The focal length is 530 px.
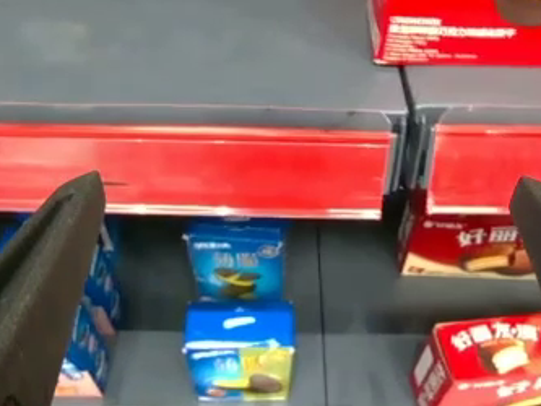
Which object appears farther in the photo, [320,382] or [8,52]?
[320,382]

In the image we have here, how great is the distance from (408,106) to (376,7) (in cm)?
5.3

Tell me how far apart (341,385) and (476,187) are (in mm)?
388

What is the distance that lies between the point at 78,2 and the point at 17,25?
0.035 meters

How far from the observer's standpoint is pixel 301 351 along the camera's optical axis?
592 millimetres

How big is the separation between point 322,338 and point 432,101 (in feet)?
1.378

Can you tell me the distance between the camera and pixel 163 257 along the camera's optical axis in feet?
2.234

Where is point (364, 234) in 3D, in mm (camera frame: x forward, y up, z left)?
(687, -41, -122)

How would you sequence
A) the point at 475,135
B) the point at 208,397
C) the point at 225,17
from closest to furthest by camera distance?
1. the point at 475,135
2. the point at 225,17
3. the point at 208,397

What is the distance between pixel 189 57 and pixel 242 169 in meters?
0.065

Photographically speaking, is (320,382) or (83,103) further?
(320,382)

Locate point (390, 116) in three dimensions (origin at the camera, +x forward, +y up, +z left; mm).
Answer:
(232, 38, -53)

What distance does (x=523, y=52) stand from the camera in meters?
0.241

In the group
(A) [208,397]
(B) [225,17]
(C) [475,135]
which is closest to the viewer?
(C) [475,135]

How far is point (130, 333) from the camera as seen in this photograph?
1.992ft

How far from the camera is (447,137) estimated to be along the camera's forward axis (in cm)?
22.8

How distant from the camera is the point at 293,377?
22.65 inches

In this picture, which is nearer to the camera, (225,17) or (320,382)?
(225,17)

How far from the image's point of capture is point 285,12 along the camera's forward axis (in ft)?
0.928

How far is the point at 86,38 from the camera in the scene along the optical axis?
26.8cm

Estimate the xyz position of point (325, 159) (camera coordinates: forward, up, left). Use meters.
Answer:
(0.232, 0.019, -0.024)

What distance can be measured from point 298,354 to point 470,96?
16.63 inches

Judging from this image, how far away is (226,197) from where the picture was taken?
0.795 feet
